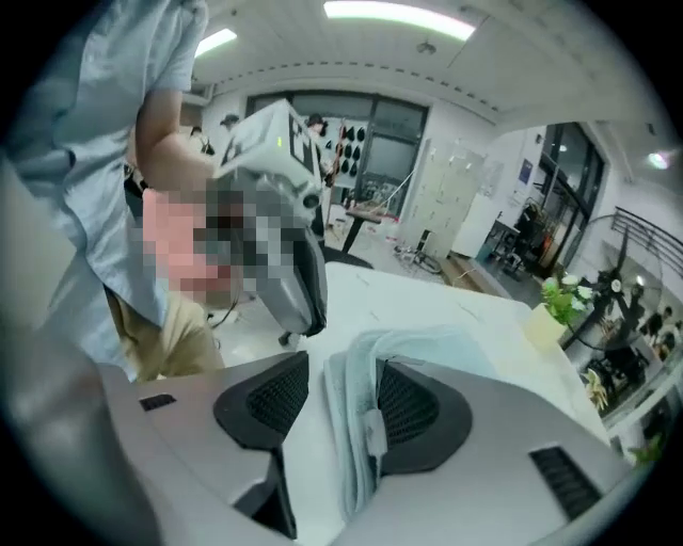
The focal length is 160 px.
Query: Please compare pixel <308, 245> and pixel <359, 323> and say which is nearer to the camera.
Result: pixel <308, 245>
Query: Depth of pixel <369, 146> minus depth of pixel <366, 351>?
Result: around 220.6 cm
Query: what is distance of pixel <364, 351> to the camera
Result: around 19.0 cm
